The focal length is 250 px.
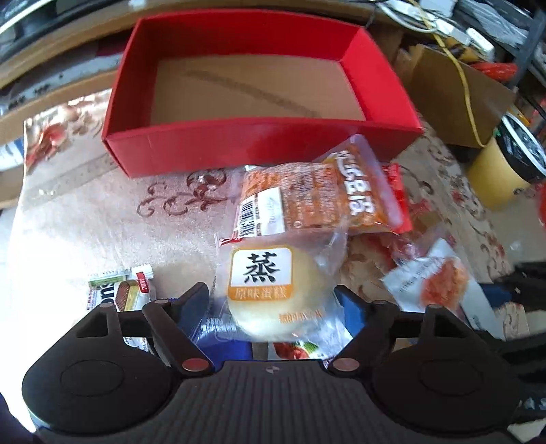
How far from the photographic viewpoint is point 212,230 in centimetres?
20.5

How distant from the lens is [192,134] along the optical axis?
0.174m

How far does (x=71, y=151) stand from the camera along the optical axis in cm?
23.1

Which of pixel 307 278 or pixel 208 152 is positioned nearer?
pixel 307 278

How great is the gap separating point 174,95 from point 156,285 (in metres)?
0.203

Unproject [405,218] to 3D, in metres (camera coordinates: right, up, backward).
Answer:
(0.103, 0.009, -0.179)

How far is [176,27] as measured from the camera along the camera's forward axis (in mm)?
210

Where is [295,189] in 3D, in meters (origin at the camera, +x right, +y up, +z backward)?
(0.017, 0.030, -0.190)

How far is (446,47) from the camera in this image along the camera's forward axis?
319 mm

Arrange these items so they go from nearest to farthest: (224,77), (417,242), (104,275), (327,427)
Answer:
(327,427) → (104,275) → (417,242) → (224,77)

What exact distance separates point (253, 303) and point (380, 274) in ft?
0.430

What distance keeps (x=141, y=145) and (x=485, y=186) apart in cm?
90.1

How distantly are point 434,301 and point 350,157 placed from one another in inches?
4.82

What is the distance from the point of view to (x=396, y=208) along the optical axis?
16.2 cm

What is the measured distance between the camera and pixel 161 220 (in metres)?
0.203

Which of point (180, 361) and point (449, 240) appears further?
point (449, 240)

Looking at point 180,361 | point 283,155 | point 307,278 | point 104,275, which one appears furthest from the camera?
point 283,155

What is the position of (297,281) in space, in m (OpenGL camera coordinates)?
(0.012, -0.025, -0.124)

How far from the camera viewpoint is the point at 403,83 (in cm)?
39.3

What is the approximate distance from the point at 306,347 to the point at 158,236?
143 millimetres

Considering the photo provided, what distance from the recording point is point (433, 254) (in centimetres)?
14.7

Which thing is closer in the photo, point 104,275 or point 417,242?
point 104,275

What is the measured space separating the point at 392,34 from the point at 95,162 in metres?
0.573
